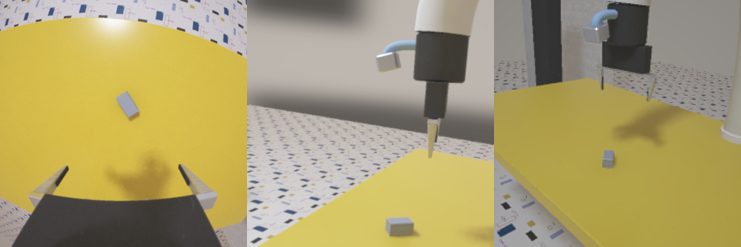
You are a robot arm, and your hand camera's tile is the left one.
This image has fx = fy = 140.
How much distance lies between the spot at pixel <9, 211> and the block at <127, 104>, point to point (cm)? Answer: 284.0
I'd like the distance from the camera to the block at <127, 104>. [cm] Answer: 22.5
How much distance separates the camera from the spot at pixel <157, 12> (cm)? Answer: 72.0
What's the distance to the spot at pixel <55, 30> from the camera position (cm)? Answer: 20.9
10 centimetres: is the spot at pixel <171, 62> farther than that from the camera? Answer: Yes
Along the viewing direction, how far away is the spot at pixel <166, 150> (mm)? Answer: 270
